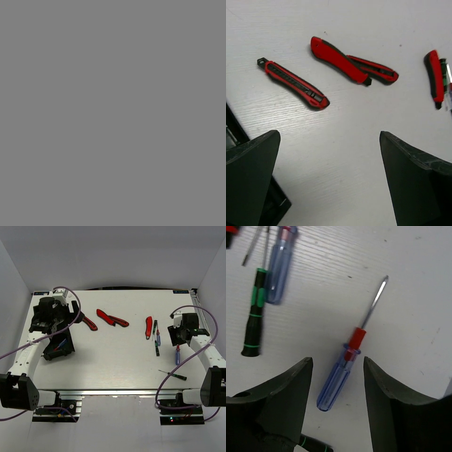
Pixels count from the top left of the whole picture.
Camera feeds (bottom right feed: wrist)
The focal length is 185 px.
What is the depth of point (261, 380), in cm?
23.5
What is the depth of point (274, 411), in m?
0.07
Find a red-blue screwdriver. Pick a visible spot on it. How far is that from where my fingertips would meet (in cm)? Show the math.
Where the fingertips would meet: at (337, 362), depth ≈ 14.9 cm
Red-blue screwdriver: at (338, 378), depth ≈ 23.8 cm
Forward = object depth - fingertip depth = 23.8 - 14.9 = 8.9 cm
Right of the fingertips ≈ -0.3 cm
Down from the fingertips ≈ 3.1 cm
Distance = √(forward² + right² + down²) = √(8.9² + (-0.3)² + 3.1²) = 9.4 cm
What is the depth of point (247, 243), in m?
0.19
